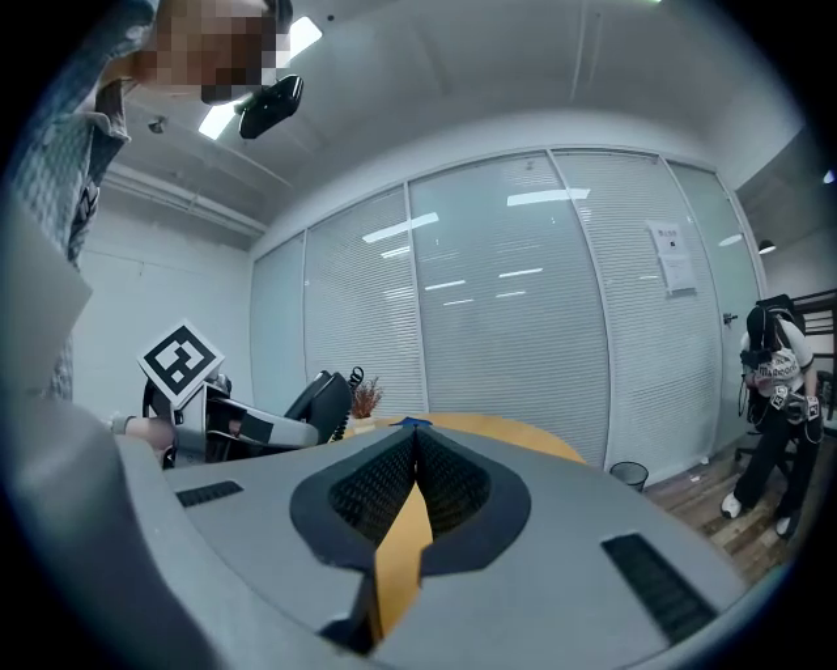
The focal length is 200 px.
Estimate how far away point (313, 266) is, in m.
1.54
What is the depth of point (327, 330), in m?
1.44
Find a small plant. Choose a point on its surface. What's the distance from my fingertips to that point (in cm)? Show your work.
Where the fingertips would meet: at (407, 423), depth ≈ 10.7 cm
Small plant: at (368, 394), depth ≈ 77.5 cm
Ahead = object depth - fingertip depth = 77.5 - 10.7 = 66.8 cm
Right of the fingertips ≈ -20.5 cm
Down from the fingertips ≈ 20.8 cm
Straight-line distance = √(ahead² + right² + down²) = √(66.8² + (-20.5)² + 20.8²) = 72.9 cm
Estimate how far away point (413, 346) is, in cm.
119.3
